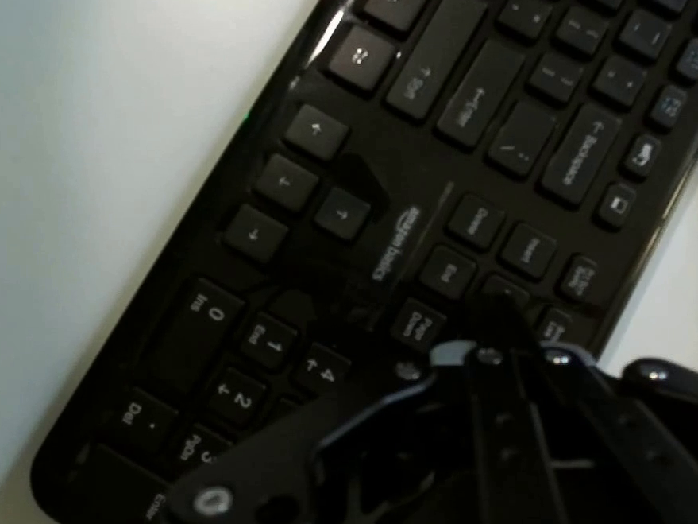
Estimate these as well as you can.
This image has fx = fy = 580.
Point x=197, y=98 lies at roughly 20.6 cm from the camera.
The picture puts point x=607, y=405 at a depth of 9.9 cm.
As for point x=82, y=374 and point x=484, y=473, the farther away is point x=82, y=374.
